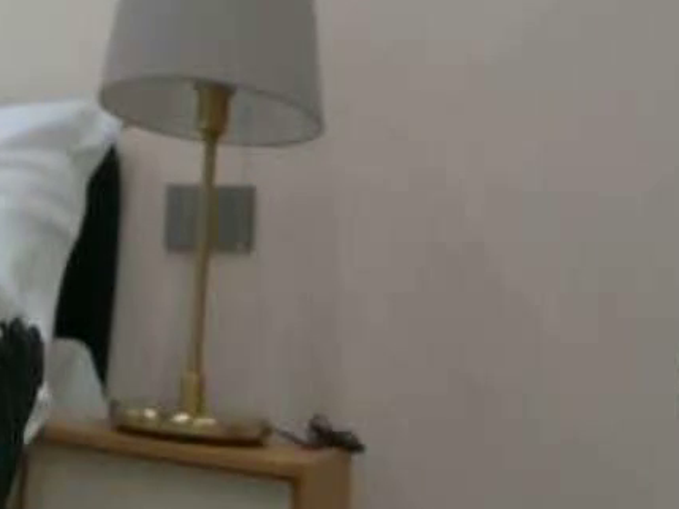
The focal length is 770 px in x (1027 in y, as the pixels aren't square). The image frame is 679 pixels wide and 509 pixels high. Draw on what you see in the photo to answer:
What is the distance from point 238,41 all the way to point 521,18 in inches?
21.57

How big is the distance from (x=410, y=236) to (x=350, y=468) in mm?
311

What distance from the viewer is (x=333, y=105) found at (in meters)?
1.386

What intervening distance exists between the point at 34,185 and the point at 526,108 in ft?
2.700

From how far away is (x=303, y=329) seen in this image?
1336 millimetres

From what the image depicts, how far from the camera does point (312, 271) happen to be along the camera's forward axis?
1.349 m

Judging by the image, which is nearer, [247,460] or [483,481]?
[247,460]

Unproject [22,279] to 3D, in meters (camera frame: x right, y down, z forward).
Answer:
(-0.495, 0.029, 1.185)

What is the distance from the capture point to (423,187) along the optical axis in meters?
1.332

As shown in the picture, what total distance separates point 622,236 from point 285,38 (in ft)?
1.931

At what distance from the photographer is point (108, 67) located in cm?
106.3

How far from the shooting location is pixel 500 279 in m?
1.278

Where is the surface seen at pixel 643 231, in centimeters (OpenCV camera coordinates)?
(47.4, -2.4, 124.2)

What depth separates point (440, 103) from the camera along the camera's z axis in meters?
1.345

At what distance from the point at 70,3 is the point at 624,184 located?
1.031 metres

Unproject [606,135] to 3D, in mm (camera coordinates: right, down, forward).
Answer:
(426, -140, 1279)

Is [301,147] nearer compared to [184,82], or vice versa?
[184,82]

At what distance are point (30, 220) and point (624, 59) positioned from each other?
3.205 ft

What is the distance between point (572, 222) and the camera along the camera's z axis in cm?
126.9

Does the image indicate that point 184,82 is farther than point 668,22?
No

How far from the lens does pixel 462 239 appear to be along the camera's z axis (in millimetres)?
1303
